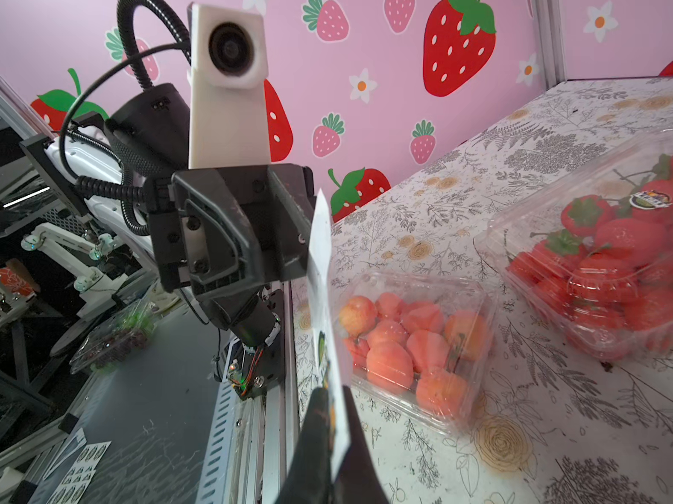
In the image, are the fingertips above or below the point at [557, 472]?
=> above
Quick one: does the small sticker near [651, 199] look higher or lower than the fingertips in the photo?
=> higher
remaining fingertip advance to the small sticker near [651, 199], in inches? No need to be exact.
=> 6 inches
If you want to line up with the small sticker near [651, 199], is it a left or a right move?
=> right
